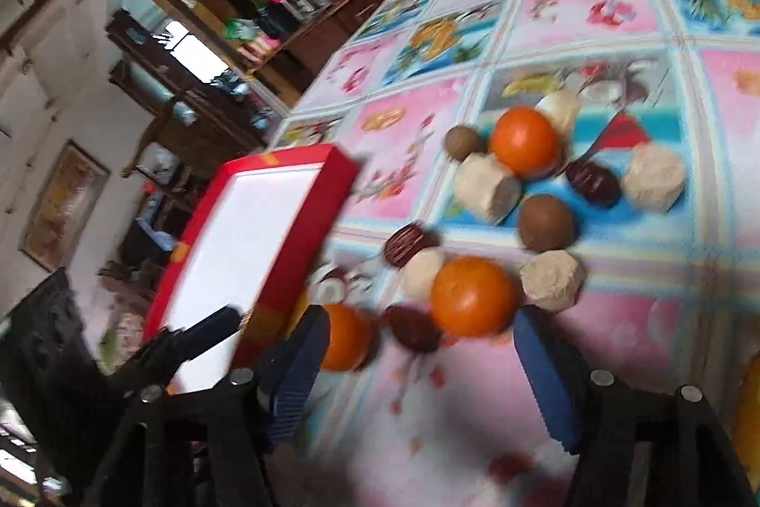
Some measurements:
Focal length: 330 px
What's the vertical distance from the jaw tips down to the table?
1.7 cm.

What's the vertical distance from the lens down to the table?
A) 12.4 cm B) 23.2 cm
A)

